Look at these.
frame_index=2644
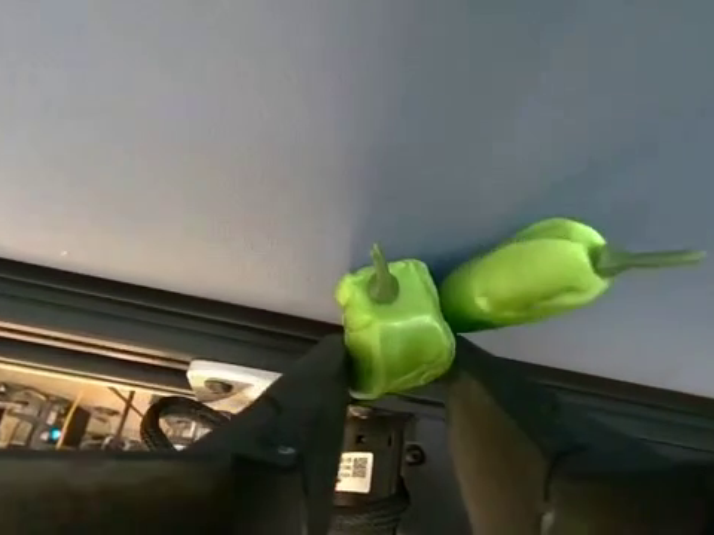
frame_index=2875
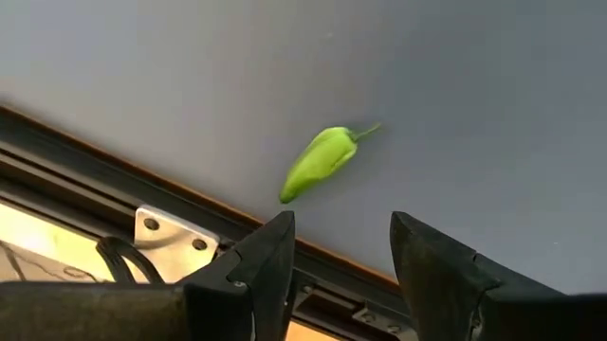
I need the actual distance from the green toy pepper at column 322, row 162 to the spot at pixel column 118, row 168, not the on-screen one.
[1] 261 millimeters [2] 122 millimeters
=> 2
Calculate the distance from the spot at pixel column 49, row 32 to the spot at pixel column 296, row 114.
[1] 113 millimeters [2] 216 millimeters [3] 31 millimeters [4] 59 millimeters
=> 1
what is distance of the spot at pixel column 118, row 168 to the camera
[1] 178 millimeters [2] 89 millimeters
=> 1
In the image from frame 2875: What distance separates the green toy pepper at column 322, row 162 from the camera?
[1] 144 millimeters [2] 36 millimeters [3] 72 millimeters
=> 1
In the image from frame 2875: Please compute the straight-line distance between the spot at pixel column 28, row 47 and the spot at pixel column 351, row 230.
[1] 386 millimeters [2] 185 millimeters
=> 2
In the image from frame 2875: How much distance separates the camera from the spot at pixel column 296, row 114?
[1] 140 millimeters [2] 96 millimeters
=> 1
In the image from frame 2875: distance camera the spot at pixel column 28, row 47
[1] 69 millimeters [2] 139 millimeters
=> 2
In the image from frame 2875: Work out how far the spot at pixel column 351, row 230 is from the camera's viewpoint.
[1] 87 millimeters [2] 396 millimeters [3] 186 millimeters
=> 3
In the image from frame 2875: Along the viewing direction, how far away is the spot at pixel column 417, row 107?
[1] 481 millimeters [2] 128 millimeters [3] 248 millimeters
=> 2
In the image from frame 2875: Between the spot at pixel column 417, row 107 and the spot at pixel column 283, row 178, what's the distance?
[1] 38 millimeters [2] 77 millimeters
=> 2
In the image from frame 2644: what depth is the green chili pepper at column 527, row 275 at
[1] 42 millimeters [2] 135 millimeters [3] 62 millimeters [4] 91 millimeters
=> 4
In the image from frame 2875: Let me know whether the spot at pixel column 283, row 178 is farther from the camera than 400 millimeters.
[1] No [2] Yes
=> 1
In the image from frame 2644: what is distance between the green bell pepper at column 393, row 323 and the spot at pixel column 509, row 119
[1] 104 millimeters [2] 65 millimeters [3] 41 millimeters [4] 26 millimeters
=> 3
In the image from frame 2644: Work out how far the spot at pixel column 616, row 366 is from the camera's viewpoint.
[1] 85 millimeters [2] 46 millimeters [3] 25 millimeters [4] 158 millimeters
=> 4
